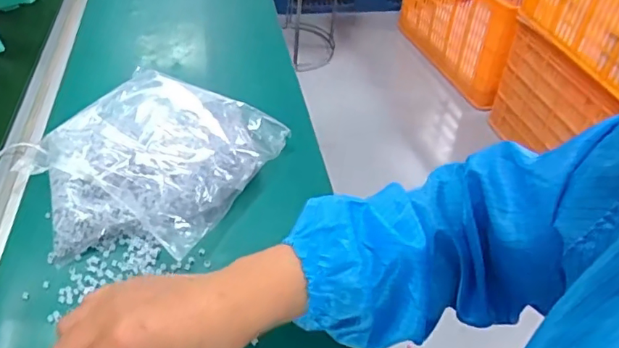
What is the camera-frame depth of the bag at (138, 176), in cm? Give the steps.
Edges: (21, 159), (277, 157)
Physical size parallel to the image plane: about 25.1 cm
Apparent size = sqrt((277 - 21)^2 + (159 - 157)^2) = 256 px
Focal length: about 510 px
Depth = focal length * physical size / apparent size = 510 * 25.1 / 256 = 50.0 cm
